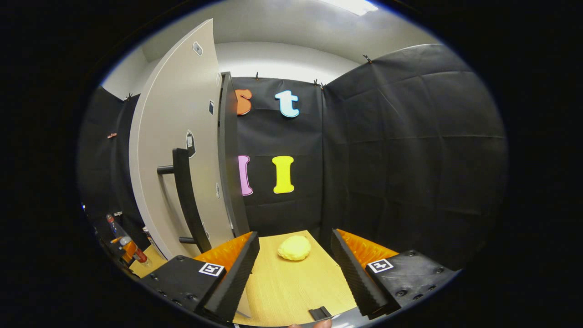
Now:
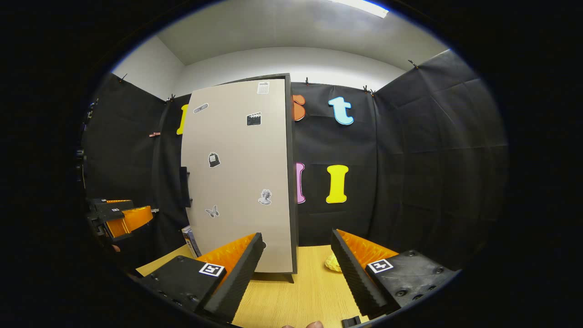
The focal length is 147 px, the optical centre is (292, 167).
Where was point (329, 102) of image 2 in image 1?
[276, 95]
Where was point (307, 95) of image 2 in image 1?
[255, 89]
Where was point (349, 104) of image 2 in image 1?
[296, 97]
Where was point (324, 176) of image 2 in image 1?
[270, 167]
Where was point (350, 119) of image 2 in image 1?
[296, 112]
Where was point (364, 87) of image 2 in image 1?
[314, 81]
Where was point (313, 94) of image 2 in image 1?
[260, 88]
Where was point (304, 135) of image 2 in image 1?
[248, 129]
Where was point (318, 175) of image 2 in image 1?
[263, 167]
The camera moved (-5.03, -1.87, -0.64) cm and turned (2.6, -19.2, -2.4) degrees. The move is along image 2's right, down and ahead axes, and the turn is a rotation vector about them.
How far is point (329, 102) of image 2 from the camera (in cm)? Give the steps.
Match in image 1: (276, 95)
Lens distortion: too large to triangulate
Depth ≈ 105.9 cm
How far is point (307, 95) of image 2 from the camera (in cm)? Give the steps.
Match in image 1: (255, 89)
Lens distortion: too large to triangulate
Depth ≈ 106.8 cm
